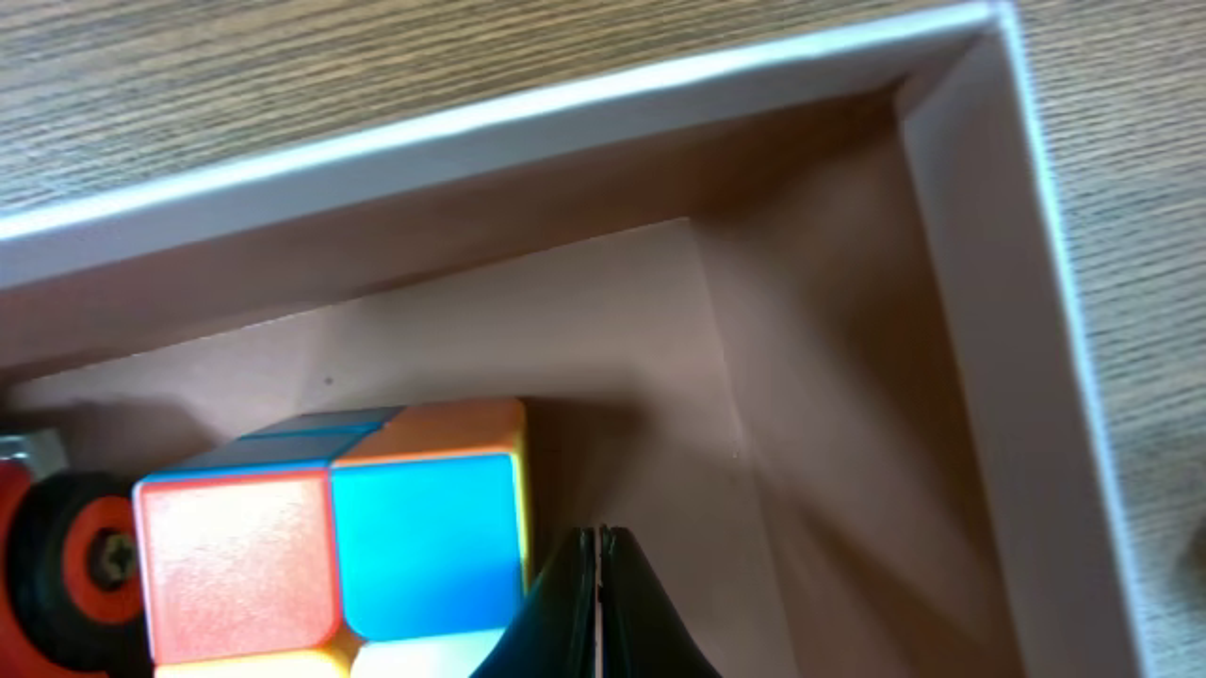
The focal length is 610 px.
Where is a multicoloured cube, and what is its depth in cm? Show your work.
Position in the image: (342, 524)
Edge pixels: (142, 559), (527, 528)
Apparent size = sqrt((527 - 142)^2 + (559 - 528)^2) = 386 px
Actual size ≈ 4.9 cm
Distance from the camera = focal length * actual size / apparent size = 610 * 4.9 / 386 = 7.7 cm
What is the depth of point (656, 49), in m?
0.13
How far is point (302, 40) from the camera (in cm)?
12.7
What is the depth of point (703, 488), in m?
0.14
